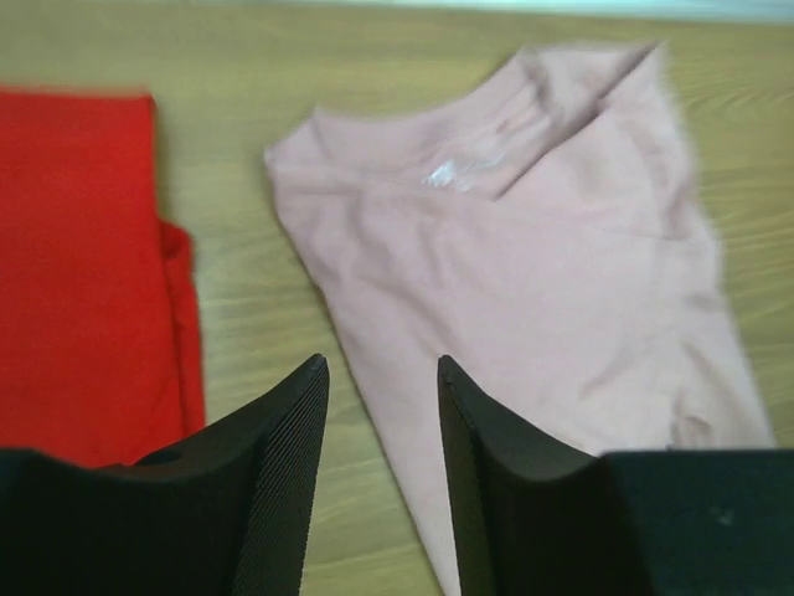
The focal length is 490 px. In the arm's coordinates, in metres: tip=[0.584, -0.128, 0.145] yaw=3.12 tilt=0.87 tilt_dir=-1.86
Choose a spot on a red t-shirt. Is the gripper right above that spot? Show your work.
Red t-shirt: pixel (101, 340)
Going straight down, the gripper lands at: (322, 329)
Error right in the image ≈ -0.099 m
Error up in the image ≈ 0.001 m
Image right, in the arm's axes = (cos(yaw), sin(yaw)) = (cos(3.12), sin(3.12)) = (-1.000, 0.022)
Image up, in the arm's axes = (-sin(yaw), cos(yaw)) = (-0.022, -1.000)
Move = error right × image right + error up × image up = -0.099 × (-1.000, 0.022) + 0.001 × (-0.022, -1.000) = (0.099, -0.003) m
New position = tip + move = (0.584, -0.128) + (0.099, -0.003) = (0.683, -0.131) m
Length of the move = √(0.099² + (-0.003)²) = 0.099 m
Lined up (within 0.02 m)? 0.099 ≥ 0.02, so no
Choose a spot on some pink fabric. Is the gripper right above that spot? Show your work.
Pink fabric: pixel (516, 229)
Going straight down, the gripper lands at: (322, 329)
Error right in the image ≈ 0.115 m
Error up in the image ≈ 0.057 m
Image right, in the arm's axes = (cos(yaw), sin(yaw)) = (cos(3.12), sin(3.12)) = (-1.000, 0.022)
Image up, in the arm's axes = (-sin(yaw), cos(yaw)) = (-0.022, -1.000)
Move = error right × image right + error up × image up = 0.115 × (-1.000, 0.022) + 0.057 × (-0.022, -1.000) = (-0.116, -0.054) m
New position = tip + move = (0.584, -0.128) + (-0.116, -0.054) = (0.468, -0.182) m
Length of the move = √((-0.116)² + (-0.054)²) = 0.128 m
Lined up (within 0.02 m)? 0.128 ≥ 0.02, so no
